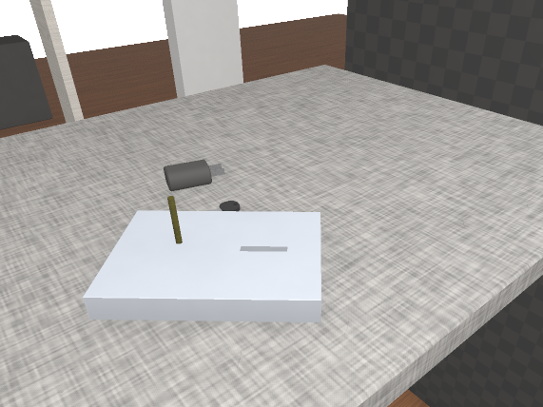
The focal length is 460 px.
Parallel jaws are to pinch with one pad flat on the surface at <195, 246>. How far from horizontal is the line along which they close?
90°.
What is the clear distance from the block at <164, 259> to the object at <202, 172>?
6.3 cm.
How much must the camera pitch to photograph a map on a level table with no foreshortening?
60°.
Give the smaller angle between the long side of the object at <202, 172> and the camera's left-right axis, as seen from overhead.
20°.
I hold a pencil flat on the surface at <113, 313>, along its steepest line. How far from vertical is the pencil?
0°.
